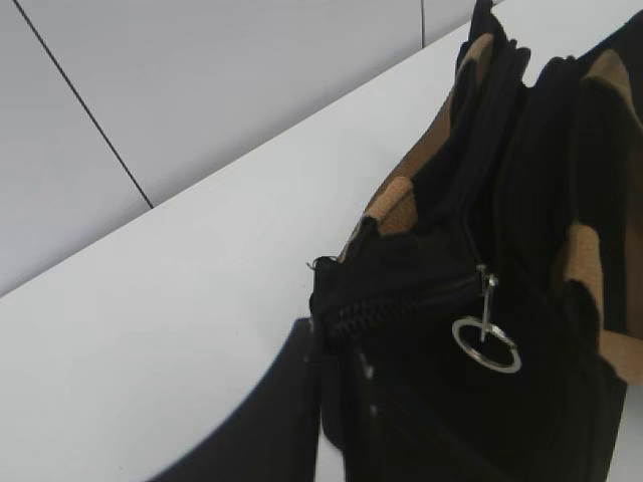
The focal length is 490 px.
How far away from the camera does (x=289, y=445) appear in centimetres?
6.9

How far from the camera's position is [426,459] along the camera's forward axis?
66 millimetres

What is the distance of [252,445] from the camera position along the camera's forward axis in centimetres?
6.9

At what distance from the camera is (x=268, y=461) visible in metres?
0.065

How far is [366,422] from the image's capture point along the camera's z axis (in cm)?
7.6
